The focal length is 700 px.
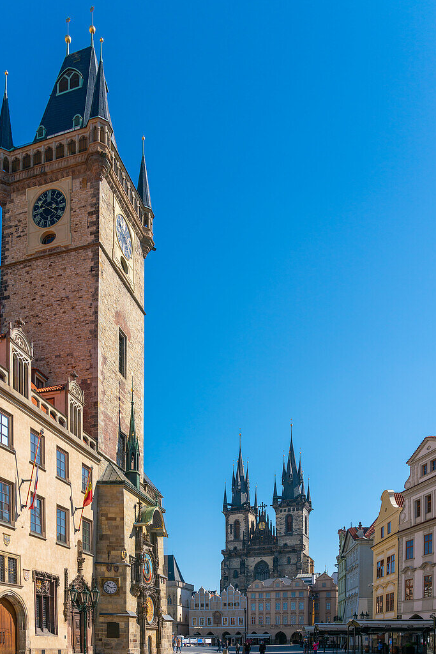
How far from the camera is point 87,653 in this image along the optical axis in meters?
28.2

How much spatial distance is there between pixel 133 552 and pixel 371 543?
114 feet

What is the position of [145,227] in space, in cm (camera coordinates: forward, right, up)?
(4623, -475, 657)

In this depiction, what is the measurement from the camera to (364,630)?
3925cm

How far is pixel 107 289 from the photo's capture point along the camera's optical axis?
3742 centimetres

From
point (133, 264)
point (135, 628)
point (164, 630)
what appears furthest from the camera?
point (133, 264)

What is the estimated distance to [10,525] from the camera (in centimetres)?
2272

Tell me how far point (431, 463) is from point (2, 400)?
27171 mm

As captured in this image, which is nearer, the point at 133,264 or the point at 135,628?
the point at 135,628

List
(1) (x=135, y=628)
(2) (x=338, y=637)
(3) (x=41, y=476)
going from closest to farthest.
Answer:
(3) (x=41, y=476)
(1) (x=135, y=628)
(2) (x=338, y=637)

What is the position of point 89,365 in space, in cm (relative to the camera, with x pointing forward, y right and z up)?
(3472, -638, -188)

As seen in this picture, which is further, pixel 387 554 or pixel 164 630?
pixel 387 554

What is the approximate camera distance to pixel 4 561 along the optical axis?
73.3 ft

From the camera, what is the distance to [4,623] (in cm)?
2234

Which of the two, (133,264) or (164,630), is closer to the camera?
(164,630)

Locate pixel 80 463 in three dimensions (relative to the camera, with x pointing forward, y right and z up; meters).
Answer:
(30.34, -5.94, -5.92)

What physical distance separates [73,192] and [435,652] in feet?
94.5

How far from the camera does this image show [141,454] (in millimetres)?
40568

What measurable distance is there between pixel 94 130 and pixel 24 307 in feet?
34.0

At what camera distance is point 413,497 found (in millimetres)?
43234

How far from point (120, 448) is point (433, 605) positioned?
18.9 metres

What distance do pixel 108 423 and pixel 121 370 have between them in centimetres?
459

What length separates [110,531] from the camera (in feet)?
103
